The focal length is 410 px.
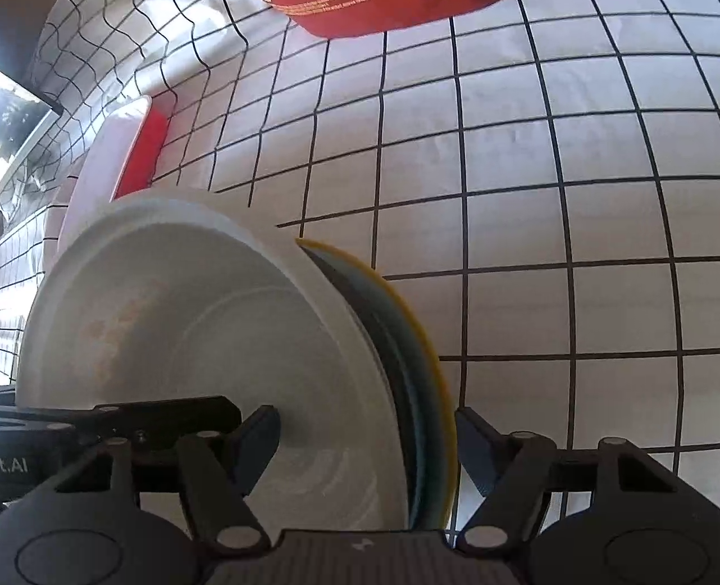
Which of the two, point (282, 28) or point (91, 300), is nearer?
point (91, 300)

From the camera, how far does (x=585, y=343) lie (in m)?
0.153

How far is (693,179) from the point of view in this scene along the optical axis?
14.1 centimetres

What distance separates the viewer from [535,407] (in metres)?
0.157

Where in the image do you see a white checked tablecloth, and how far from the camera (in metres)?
[611, 217], 0.159 metres

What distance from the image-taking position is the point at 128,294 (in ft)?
0.417

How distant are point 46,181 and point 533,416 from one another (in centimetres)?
71.7

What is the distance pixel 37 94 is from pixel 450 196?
0.441m

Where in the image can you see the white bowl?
[223, 363]

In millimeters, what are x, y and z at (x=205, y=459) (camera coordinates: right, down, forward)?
(-32, 34, 79)

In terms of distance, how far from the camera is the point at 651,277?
14.5cm

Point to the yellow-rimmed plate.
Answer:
(425, 363)

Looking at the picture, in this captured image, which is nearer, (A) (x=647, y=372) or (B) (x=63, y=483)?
(B) (x=63, y=483)

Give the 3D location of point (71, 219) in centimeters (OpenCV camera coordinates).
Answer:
(-30.9, -8.3, 37.3)

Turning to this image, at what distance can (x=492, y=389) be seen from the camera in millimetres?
168

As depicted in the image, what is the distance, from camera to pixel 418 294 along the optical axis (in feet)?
0.642

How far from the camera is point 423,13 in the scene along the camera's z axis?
0.749 feet

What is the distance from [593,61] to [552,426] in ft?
0.610

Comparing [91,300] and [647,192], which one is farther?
[647,192]

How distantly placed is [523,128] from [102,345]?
0.683ft
